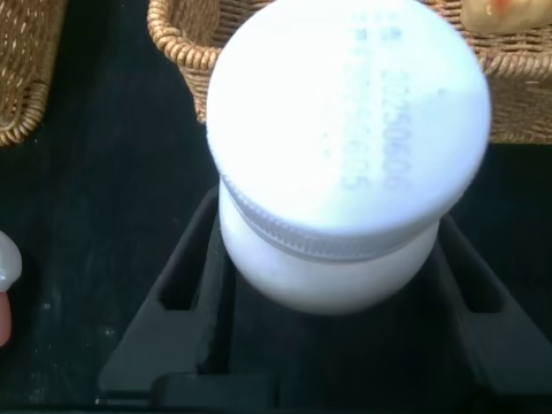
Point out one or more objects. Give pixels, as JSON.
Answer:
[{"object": "bottle", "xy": [347, 115]}]

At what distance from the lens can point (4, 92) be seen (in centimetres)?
20.2

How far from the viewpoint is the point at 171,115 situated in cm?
21.7

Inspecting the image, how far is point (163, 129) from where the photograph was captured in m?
0.215

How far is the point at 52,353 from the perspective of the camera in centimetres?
18.7

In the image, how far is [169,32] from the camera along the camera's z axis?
147mm

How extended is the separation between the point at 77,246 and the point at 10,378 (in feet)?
0.229

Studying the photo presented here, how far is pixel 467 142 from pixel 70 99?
231 millimetres

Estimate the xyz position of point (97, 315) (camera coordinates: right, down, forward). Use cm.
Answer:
(-9.0, 5.5, 19.0)

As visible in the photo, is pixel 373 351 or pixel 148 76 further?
pixel 148 76

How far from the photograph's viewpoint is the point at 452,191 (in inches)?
2.43

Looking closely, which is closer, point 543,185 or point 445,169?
point 445,169

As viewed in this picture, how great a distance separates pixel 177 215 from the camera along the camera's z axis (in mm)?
200

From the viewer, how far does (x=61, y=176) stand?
212 mm

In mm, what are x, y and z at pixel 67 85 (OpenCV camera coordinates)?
(-126, -73, 228)

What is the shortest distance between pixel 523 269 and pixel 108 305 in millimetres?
207

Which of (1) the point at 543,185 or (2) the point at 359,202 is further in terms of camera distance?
(1) the point at 543,185

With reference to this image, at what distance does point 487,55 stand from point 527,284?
4.33 inches
